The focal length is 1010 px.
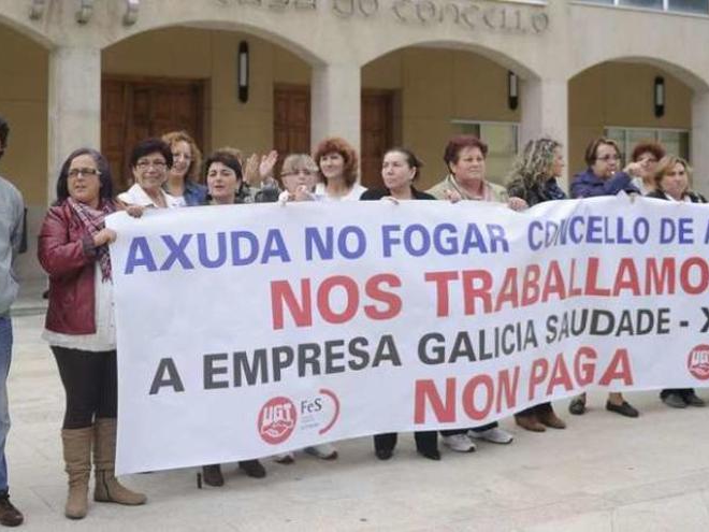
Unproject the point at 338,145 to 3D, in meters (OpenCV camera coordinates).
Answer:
(-0.10, -0.78, 6.54)

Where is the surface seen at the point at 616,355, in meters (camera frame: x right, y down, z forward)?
(1.84, 0.63, 7.18)

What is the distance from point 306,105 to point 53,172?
6.26 m

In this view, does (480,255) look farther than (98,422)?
Yes

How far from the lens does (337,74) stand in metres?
15.0

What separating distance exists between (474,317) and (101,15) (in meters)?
8.76

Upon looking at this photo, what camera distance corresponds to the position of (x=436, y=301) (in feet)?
20.1

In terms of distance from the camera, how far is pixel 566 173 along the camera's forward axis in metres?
18.1

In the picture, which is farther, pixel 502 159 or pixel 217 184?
pixel 502 159

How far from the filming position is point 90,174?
5.01 m

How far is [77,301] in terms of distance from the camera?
4.91 meters

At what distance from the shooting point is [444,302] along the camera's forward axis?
6.16 m

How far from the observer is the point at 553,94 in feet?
55.6

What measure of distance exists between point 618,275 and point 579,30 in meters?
10.8

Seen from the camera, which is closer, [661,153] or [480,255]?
[480,255]

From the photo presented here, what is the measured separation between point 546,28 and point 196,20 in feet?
20.1

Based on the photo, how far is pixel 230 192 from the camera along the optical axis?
603 cm

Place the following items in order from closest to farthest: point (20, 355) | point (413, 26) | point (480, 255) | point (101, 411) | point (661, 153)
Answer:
point (101, 411)
point (480, 255)
point (661, 153)
point (20, 355)
point (413, 26)

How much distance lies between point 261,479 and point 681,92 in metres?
18.8

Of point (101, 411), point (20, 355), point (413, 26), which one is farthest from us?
point (413, 26)

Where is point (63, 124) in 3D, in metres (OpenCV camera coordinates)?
(-3.80, -1.86, 13.03)

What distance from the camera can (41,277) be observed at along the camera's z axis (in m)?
15.9

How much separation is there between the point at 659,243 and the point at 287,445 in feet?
11.0
